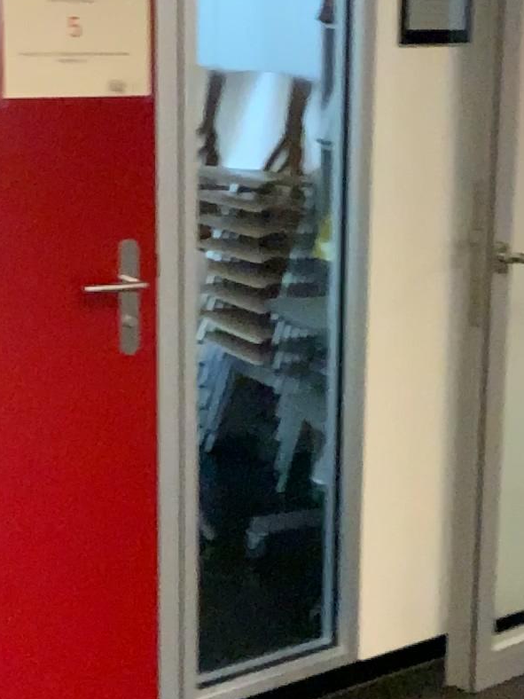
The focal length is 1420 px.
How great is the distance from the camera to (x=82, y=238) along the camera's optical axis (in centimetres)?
269

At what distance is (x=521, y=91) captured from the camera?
3.19m

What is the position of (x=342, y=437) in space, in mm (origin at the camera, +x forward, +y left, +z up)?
(3120, -176, -193)

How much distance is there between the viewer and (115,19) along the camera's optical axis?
8.64ft

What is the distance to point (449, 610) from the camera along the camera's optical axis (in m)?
3.36

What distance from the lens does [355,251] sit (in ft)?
9.96

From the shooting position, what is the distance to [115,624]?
293cm

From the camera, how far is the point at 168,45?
2.69 m

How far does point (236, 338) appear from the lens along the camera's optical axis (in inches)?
175

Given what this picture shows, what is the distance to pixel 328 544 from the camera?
327cm

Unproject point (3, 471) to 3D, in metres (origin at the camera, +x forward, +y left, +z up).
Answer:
(2.71, 0.49, -0.23)

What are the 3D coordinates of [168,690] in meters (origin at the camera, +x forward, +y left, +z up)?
(3.03, 0.19, -0.72)
